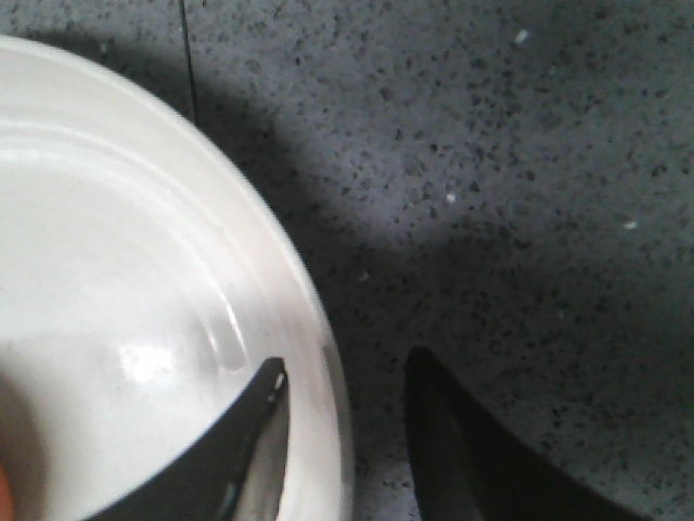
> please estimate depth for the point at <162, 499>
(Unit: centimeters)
roughly 6.6 centimeters
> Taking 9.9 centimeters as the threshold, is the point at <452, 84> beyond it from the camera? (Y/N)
Y
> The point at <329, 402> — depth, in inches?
roughly 5.0 inches
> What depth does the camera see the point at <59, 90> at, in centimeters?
roughly 13.4 centimeters
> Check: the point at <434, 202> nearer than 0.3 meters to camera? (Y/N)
Y
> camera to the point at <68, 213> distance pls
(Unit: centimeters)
roughly 15.5 centimeters
